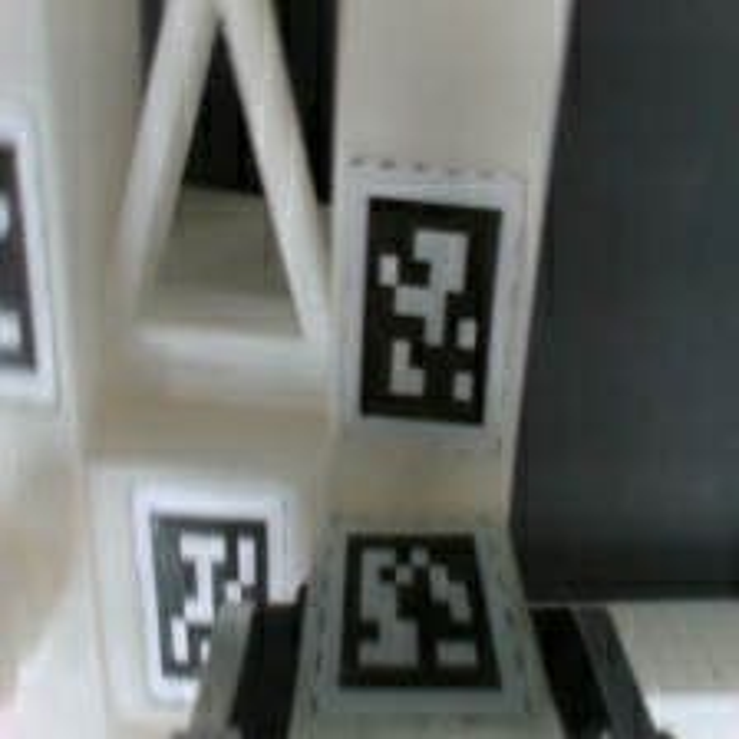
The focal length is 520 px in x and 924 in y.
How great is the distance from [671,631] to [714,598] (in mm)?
22

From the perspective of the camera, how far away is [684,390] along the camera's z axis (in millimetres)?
189

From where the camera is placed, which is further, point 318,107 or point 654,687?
point 654,687

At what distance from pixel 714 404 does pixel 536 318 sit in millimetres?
69

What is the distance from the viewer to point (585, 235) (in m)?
0.177

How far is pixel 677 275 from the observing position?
180mm

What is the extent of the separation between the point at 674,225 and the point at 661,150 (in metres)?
0.016

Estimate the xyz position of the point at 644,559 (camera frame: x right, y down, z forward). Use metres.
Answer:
(0.106, 0.043, 0.206)

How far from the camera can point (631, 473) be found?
0.648ft

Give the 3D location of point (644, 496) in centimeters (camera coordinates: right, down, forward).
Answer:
(10.3, 2.8, 20.0)

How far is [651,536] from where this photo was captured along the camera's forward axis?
0.204 m

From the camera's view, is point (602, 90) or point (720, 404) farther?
point (720, 404)

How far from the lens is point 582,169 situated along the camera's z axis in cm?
17.2

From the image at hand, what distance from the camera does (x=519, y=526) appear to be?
204mm

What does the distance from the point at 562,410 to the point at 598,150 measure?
0.054 m

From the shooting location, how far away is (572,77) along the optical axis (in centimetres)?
16.6

